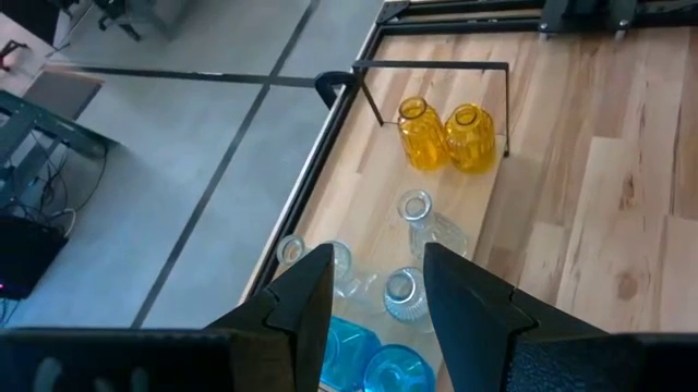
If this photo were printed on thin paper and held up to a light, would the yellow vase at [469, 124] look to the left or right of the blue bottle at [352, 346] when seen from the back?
Left
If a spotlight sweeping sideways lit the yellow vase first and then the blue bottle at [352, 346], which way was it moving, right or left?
Left
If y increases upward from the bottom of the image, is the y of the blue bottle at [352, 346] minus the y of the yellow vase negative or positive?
Negative
